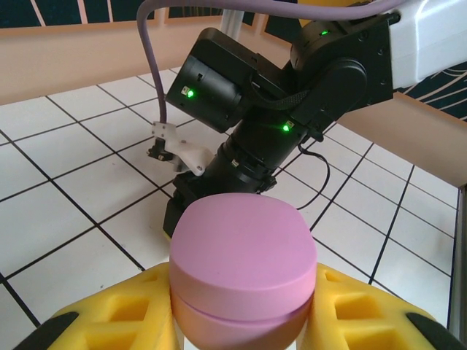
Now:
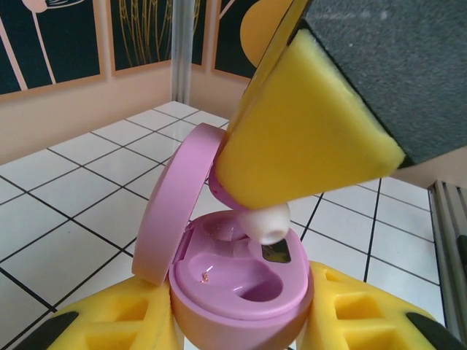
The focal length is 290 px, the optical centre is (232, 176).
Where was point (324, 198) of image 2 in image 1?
[352, 177]
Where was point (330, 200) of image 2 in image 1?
[359, 180]
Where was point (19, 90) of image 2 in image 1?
[80, 23]
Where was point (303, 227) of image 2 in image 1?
[329, 199]
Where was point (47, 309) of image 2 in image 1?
[93, 224]
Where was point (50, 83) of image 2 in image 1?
[108, 21]
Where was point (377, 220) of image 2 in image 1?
[401, 207]
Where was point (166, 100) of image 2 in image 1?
hidden
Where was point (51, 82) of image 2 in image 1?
[109, 19]
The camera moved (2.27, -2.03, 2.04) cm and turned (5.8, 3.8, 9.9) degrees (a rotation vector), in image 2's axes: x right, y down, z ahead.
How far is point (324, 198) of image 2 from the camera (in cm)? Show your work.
Same point in image 1: (352, 177)
Lens distortion: small
Corrected for the turn = (352, 177) rotated by (-5.8, -3.8, -9.9) degrees = (331, 187)
Shift in y = 187 - 198 = -11 px
Pixels from centre = 187 - 176 = 11 px
Depth = (focal length · move down - pixels from centre · move ahead) / shift = (290 · (-2.03) - 11 · 2.04) / (-11) = (-588.7 - 22.44) / (-11) = -611.14 / (-11) = 55.6 cm
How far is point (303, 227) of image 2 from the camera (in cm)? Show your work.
Same point in image 1: (329, 199)
Lens distortion: small
Corrected for the turn = (329, 199) rotated by (-5.8, -3.8, -9.9) degrees = (314, 213)
Shift in y = 213 - 227 = -14 px
Pixels from centre = 213 - 176 = 37 px
Depth = (focal length · move down - pixels from centre · move ahead) / shift = (290 · (-2.03) - 37 · 2.04) / (-14) = (-588.7 - 75.48) / (-14) = -664.18 / (-14) = 47.4 cm
